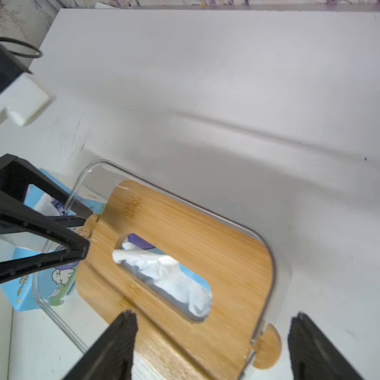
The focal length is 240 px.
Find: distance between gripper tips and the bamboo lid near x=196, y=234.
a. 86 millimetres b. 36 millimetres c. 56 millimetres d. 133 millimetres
a
